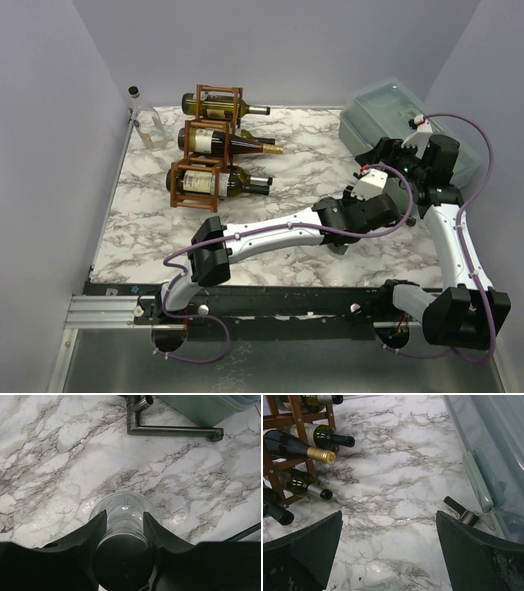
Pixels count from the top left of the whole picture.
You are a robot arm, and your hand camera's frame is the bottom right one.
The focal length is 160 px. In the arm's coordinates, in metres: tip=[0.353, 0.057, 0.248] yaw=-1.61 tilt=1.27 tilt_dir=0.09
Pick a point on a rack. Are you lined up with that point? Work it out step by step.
Rack: at (300, 417)
Spot straight below the gripper: (433, 538)
Gap right in the image: about -0.290 m
Gap up in the image: about 0.310 m
Image right, in the arm's axes = (cos(yaw), sin(yaw)) = (cos(-1.61), sin(-1.61)) = (-0.039, -0.999)
Image up, in the arm's axes = (-sin(yaw), cos(yaw)) = (0.999, -0.039)
Move = gap right * image right + gap up * image up = -0.290 * (-0.039, -0.999) + 0.310 * (0.999, -0.039) = (0.321, 0.278) m
Goal = tip + move = (0.353, 0.057) + (0.321, 0.278) = (0.674, 0.335) m
Distance to move = sqrt(0.321^2 + 0.278^2) = 0.425 m
Lined up (within 0.02 m)? 0.425 >= 0.02, so no
